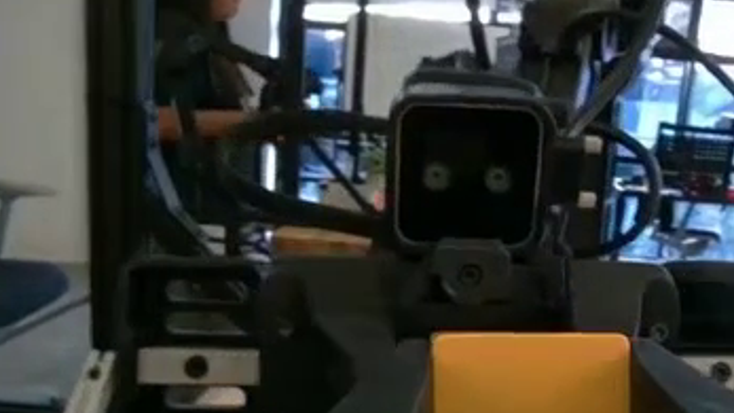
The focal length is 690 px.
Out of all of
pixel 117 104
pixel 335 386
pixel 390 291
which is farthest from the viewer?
pixel 117 104

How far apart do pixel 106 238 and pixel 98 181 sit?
0.140ft

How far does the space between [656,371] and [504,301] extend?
99mm

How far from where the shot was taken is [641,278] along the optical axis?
0.165m

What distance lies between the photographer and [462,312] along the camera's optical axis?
184mm

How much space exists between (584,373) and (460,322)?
0.094 m

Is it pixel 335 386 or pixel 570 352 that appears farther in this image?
pixel 335 386

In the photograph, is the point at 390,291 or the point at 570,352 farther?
the point at 390,291

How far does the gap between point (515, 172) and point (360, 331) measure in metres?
0.069

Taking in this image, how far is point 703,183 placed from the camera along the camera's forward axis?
353.1 centimetres

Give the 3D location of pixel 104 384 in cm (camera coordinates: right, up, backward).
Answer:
(-19.8, -13.7, -55.4)

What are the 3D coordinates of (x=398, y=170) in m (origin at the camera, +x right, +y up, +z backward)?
(0.009, 0.010, -0.195)

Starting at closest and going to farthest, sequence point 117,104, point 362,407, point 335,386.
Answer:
point 362,407
point 335,386
point 117,104

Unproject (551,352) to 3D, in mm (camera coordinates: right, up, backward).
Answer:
(25, -20, -90)

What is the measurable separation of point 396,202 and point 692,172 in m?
3.779

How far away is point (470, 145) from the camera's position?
0.646 feet

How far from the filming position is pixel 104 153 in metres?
0.545

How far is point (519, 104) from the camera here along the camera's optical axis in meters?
0.193

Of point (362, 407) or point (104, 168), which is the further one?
point (104, 168)

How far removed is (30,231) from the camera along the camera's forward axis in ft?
8.752

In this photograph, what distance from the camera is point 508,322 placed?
183mm

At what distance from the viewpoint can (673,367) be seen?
88mm

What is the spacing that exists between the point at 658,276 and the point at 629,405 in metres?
0.084
